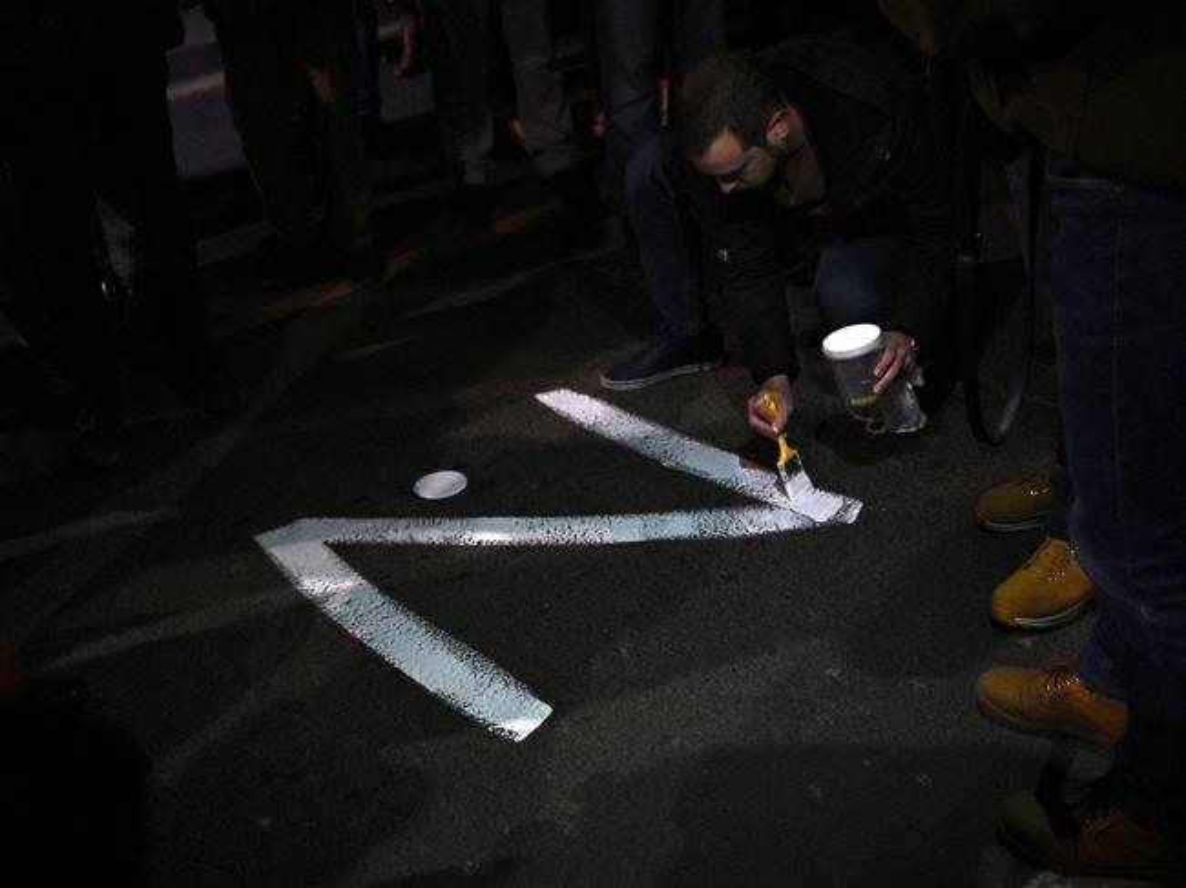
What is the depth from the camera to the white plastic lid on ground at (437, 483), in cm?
352.3
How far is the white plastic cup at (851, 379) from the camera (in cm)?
285.7
